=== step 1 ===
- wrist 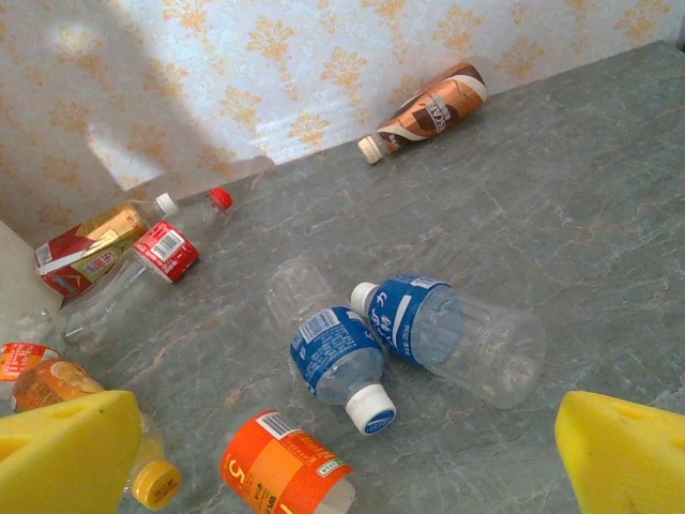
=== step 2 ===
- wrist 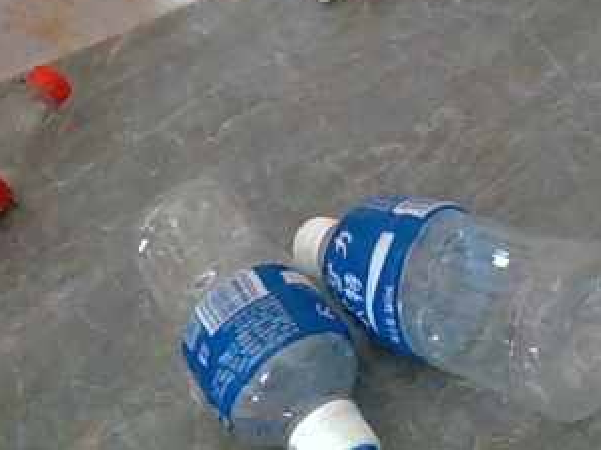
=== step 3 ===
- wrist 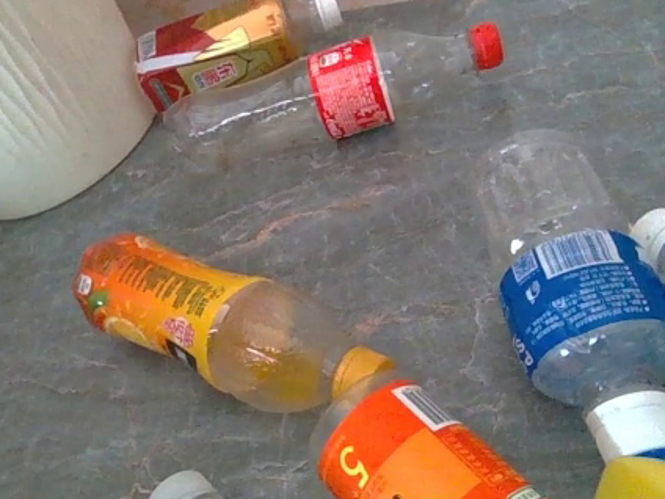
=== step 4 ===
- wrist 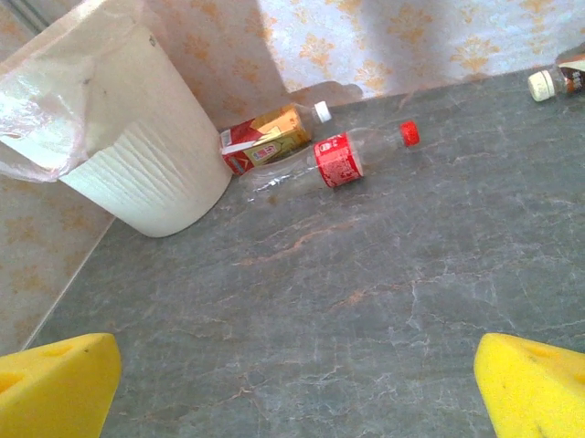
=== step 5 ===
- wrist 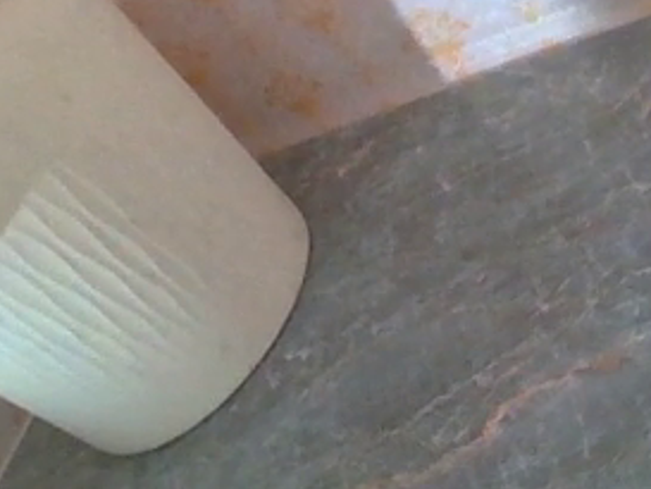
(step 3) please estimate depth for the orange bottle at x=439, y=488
21.6 centimeters

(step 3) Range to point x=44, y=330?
42.6 centimeters

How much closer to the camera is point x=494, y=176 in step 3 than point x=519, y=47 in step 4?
14.2 centimeters

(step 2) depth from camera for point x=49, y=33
62.0 centimeters

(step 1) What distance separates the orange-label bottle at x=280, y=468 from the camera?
26.2 centimeters

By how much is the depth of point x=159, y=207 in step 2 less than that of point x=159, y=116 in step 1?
16.6 centimeters

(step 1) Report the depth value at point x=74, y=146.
57.0 centimeters

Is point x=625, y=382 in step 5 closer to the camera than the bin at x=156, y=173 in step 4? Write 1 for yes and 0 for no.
1

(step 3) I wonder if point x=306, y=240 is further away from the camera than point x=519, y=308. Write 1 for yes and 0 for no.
1

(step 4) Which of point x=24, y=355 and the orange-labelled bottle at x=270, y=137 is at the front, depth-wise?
point x=24, y=355

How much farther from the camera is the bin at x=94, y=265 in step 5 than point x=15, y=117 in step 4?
12.7 centimeters

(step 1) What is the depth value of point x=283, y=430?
28.5 centimeters

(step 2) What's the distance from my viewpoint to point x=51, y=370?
43.7 centimeters

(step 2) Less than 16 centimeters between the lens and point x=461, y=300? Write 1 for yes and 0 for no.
0

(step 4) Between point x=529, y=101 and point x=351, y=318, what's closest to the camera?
point x=351, y=318

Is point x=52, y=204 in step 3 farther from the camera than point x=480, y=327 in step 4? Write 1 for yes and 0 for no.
1

